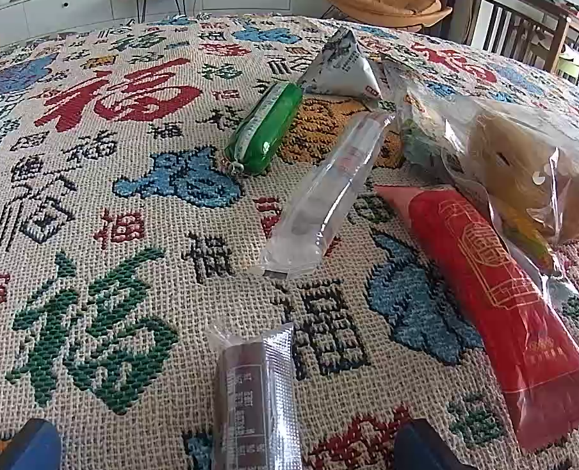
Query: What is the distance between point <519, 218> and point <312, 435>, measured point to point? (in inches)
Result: 5.6
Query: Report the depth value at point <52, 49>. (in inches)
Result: 14.6
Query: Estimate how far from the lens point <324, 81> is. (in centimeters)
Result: 27.5
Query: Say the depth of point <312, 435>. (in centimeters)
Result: 10.6
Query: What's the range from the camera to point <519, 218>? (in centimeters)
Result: 17.0
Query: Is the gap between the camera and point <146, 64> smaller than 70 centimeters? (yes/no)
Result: yes
